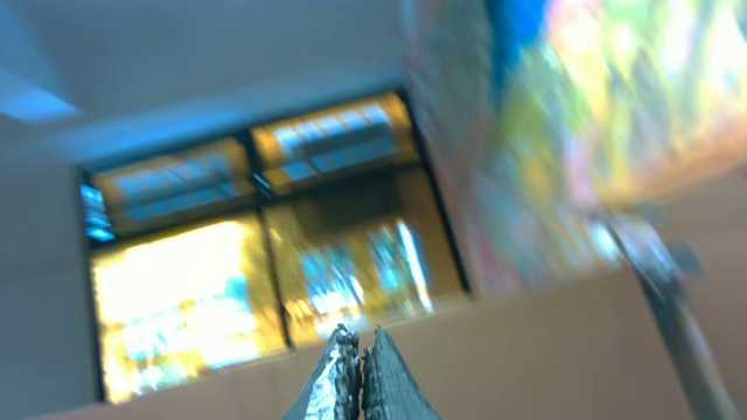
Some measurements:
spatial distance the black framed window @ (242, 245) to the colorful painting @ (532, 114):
230 centimetres
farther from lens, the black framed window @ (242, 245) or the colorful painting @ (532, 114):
The black framed window
